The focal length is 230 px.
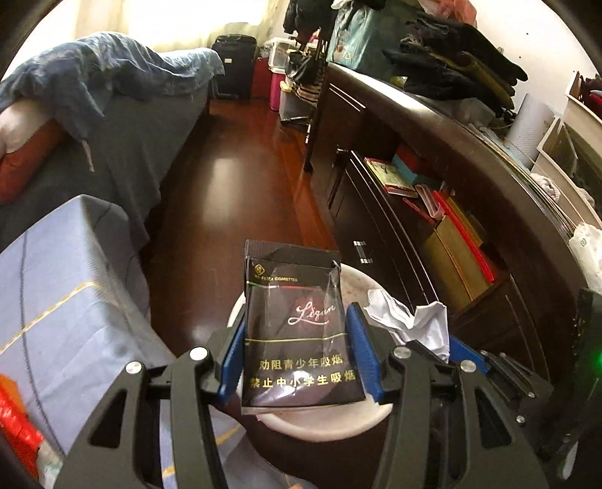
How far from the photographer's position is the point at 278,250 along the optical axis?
12.6cm

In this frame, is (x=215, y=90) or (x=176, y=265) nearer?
(x=176, y=265)

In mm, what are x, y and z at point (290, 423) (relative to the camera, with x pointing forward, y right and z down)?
(174, -12, 165)

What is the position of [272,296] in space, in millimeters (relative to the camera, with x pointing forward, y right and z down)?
(110, -15, 23)

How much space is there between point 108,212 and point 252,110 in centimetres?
199.1

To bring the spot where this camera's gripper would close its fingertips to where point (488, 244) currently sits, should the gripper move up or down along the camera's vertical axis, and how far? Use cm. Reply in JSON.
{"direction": "up", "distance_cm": 4.5}

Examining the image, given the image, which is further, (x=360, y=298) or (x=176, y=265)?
(x=176, y=265)

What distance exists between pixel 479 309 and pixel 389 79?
2.382ft

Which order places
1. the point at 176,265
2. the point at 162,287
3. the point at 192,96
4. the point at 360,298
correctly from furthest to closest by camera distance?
the point at 192,96
the point at 176,265
the point at 162,287
the point at 360,298

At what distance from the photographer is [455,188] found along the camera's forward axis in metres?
0.339

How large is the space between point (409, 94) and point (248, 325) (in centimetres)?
60.6

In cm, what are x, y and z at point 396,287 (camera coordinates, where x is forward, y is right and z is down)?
(51.6, 22.5, 9.1)

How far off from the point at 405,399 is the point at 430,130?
1.583 ft

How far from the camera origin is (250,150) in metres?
1.320

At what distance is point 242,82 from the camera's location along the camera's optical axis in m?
1.849

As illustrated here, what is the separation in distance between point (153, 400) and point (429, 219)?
659mm

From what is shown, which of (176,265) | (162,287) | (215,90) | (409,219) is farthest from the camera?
(215,90)

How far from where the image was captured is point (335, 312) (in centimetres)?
11.3

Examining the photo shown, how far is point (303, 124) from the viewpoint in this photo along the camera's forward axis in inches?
65.14

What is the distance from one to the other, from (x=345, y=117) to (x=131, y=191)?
2.416 feet

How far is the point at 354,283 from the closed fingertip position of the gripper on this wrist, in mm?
197

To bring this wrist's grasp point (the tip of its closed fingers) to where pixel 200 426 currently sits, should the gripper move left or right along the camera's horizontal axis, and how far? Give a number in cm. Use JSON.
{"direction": "left", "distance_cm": 2.6}

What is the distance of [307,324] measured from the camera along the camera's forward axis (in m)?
0.105

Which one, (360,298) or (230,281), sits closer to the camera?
(360,298)

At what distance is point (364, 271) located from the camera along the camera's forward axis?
0.669m

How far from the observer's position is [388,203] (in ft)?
1.835

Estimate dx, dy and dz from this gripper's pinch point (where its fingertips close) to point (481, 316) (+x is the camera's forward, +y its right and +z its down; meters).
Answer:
(0.152, 0.292, 0.074)
